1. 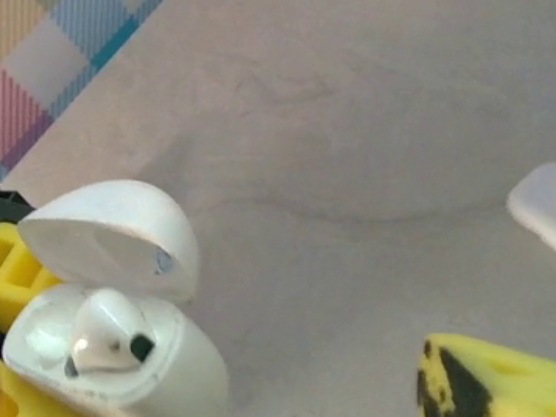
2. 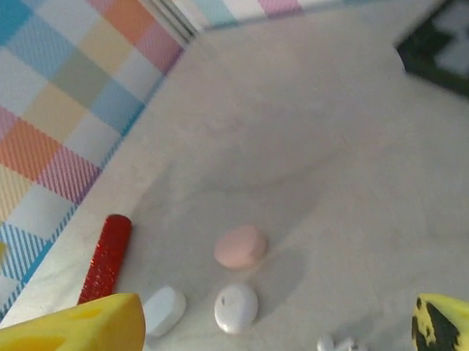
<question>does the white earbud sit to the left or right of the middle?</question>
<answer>Right.</answer>
